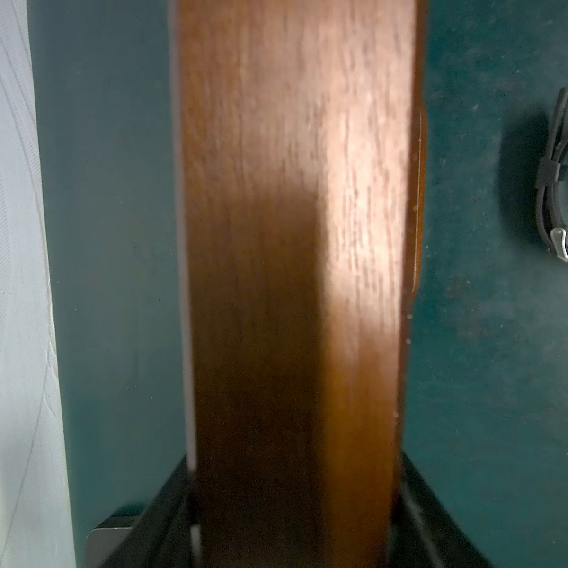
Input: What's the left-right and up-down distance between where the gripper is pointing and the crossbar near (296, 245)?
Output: Right by 0.1 cm, up by 6.6 cm.
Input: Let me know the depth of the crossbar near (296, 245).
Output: 5.9 cm.
